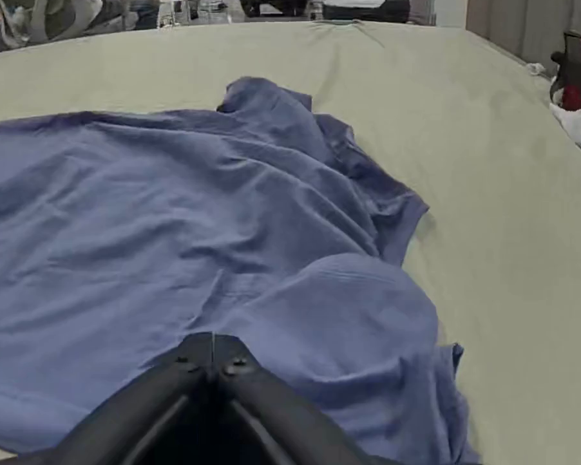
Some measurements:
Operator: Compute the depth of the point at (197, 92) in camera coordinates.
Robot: Approx. 54.1 cm.
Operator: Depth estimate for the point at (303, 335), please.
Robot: Approx. 22.3 cm.
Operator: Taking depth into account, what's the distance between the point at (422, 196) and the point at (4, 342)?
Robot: Approx. 38.3 cm.
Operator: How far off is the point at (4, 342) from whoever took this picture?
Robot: Approx. 20.0 cm.
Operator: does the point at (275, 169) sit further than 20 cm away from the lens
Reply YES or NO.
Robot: YES.
